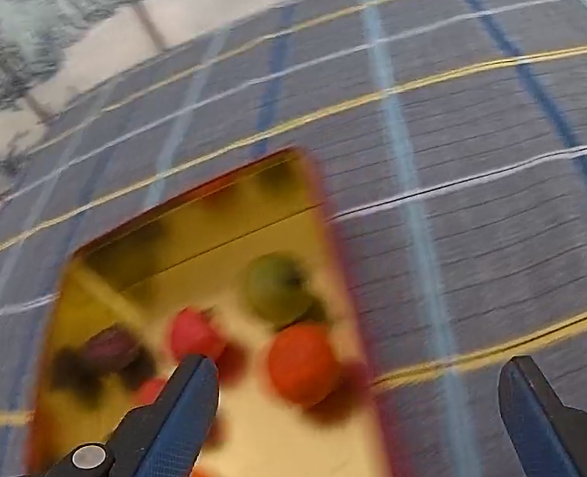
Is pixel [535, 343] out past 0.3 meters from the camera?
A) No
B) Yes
A
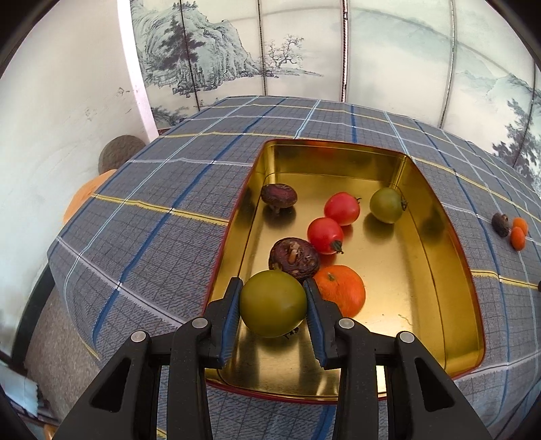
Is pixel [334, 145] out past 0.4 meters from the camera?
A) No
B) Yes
A
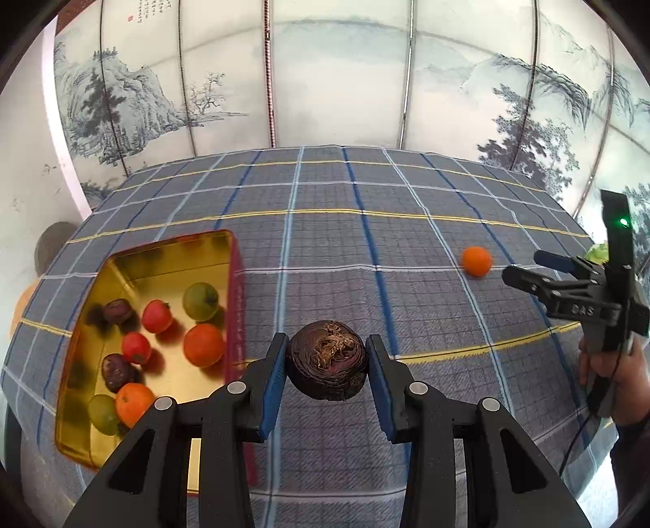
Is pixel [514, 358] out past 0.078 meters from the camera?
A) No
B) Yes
B
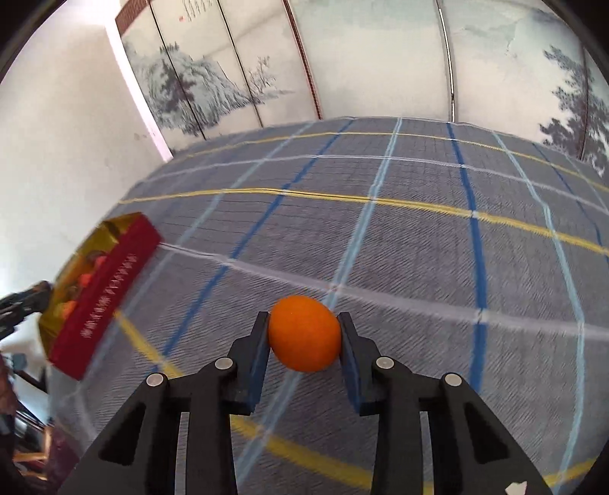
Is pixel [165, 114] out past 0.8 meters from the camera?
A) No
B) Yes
B
